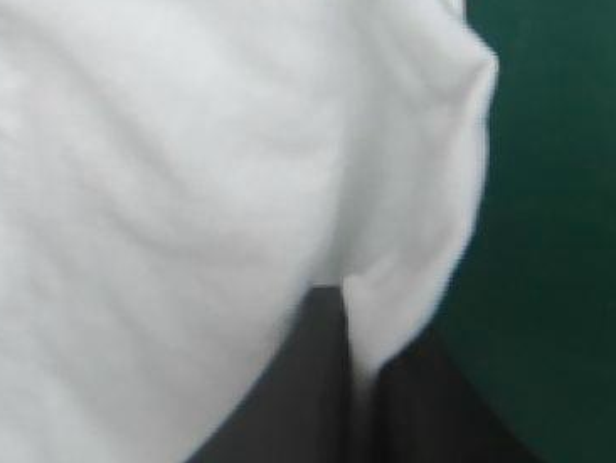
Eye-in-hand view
Camera-to-spot at (x=295, y=258) range in inches? No need to be exact. Write numbers in words.
Answer: five inches
How far is the spot at (x=448, y=108) from where the picture was taken in inches? No need to be exact. Write numbers in words.
Answer: five inches
Is the spot at (x=408, y=415) further back in the scene than the spot at (x=111, y=187)? Return a boolean.
Answer: false
What's the depth to the spot at (x=132, y=177) in inches? No need to be exact. Write numbers in words.
Answer: five inches
